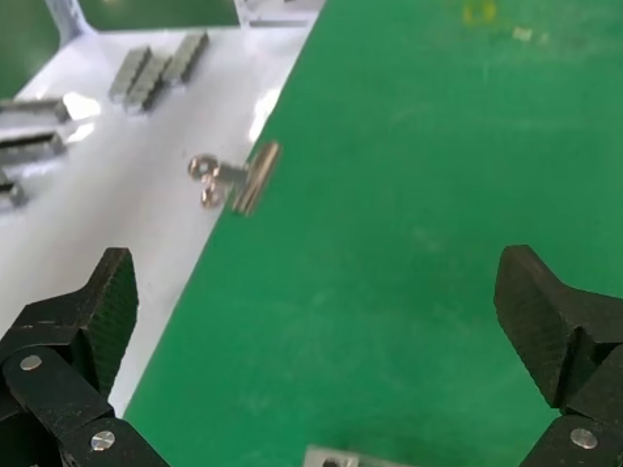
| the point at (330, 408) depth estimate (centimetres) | 29.6 |
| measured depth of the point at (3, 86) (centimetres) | 221.9 |
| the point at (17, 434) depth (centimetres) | 9.9 |
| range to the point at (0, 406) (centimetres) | 9.9 |
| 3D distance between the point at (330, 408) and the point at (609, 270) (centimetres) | 17.9 |
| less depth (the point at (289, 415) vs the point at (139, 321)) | point at (289, 415) |
